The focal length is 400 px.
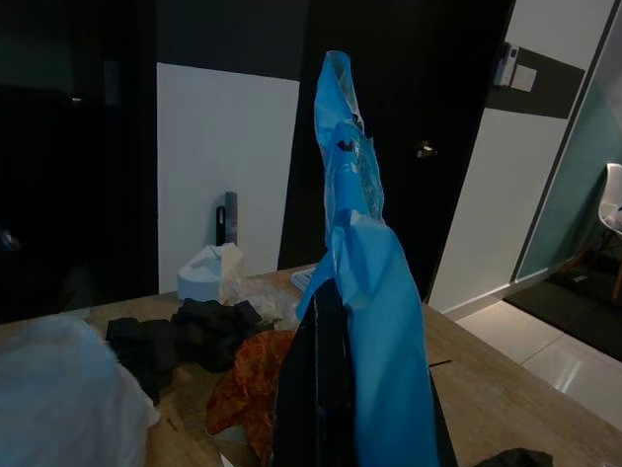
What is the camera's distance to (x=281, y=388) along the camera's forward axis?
7.4cm

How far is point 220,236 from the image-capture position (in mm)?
991

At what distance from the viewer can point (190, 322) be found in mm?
470

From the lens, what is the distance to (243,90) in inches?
35.26

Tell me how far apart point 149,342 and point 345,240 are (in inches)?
15.39

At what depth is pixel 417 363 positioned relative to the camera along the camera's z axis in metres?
0.071

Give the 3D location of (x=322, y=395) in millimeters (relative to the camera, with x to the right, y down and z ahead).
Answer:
(2, 27, 66)

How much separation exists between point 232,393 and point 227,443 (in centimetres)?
4.9

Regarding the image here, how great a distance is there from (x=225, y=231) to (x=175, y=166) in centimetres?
19.8

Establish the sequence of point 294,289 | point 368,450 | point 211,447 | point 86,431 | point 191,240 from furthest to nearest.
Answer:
1. point 191,240
2. point 294,289
3. point 211,447
4. point 86,431
5. point 368,450

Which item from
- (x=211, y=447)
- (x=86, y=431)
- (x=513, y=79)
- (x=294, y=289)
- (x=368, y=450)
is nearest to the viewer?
(x=368, y=450)

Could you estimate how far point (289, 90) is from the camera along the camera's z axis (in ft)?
3.163

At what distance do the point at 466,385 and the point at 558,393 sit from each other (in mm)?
132

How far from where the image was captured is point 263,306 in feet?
1.844

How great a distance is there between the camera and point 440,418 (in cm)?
6.8

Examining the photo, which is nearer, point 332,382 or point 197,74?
point 332,382

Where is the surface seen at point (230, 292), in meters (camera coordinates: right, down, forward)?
(-0.127, 0.092, 0.624)

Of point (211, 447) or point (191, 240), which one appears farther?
point (191, 240)

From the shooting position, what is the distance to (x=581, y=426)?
0.497 metres

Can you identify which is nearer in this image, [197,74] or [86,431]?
[86,431]

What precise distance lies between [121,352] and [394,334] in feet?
1.389

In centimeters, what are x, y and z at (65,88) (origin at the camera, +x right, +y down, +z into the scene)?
(-50.8, -30.0, 81.1)

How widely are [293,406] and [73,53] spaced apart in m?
0.949
